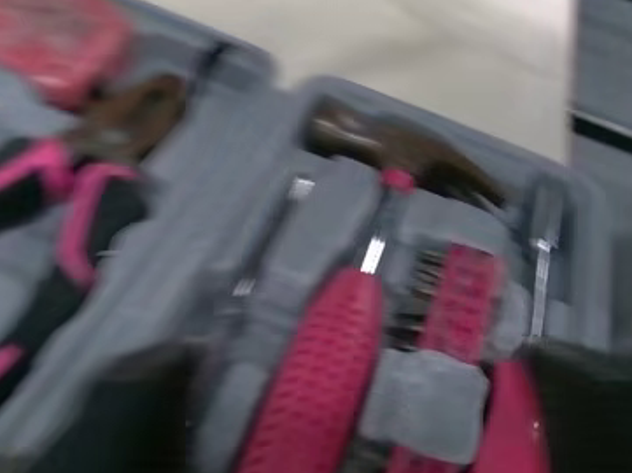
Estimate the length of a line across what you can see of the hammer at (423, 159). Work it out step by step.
Actual span ≈ 6.7 cm
Edges: (311, 122), (500, 185)
Span in pixels = sqrt((500 - 311)^2 + (185 - 122)^2) = 199 px
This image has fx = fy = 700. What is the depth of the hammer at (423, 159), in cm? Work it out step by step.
Depth = focal length * actual span / span in pixels = 700 * 6.7 / 199 = 23.6 cm
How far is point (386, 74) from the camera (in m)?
0.306
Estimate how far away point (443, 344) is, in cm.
18.3
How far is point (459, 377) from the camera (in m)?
0.172
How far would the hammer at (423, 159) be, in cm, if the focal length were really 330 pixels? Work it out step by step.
Depth = focal length * actual span / span in pixels = 330 * 6.7 / 199 = 11.1 cm
